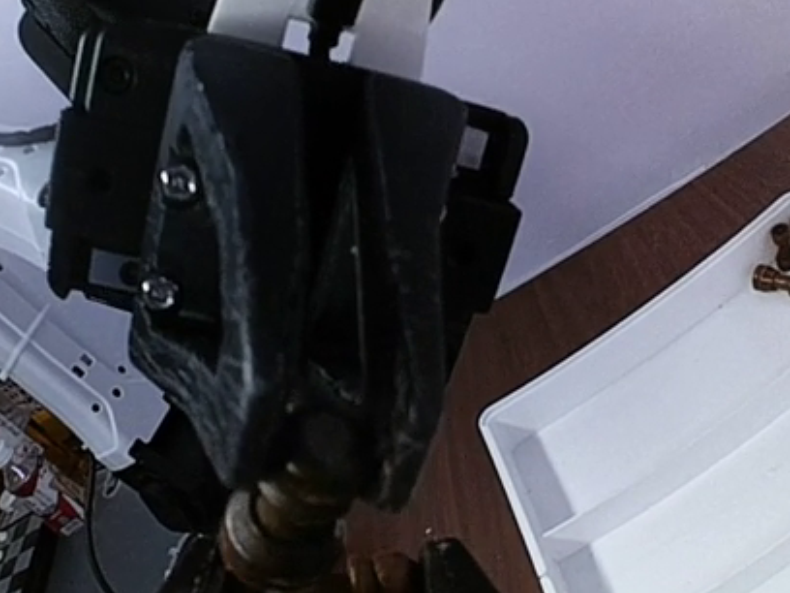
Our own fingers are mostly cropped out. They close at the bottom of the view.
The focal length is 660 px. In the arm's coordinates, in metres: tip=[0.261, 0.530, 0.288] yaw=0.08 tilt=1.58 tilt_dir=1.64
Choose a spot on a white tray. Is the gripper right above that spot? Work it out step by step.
White tray: at (715, 475)
Where the gripper would land: below the image
Gap right in the image ≈ 0.087 m
Gap up in the image ≈ 0.157 m
Image right, in the arm's axes = (cos(yaw), sin(yaw)) = (cos(0.08), sin(0.08)) = (0.997, 0.080)
Image up, in the arm's axes = (-sin(yaw), cos(yaw)) = (-0.080, 0.997)
Move = gap right × image right + gap up × image up = 0.087 × (0.997, 0.080) + 0.157 × (-0.080, 0.997) = (0.074, 0.163) m
New position = tip + move = (0.261, 0.530) + (0.074, 0.163) = (0.335, 0.693) m
Distance to move = √(0.074² + 0.163²) = 0.179 m
Lined up (within 0.02 m)? 0.179 ≥ 0.02, so no
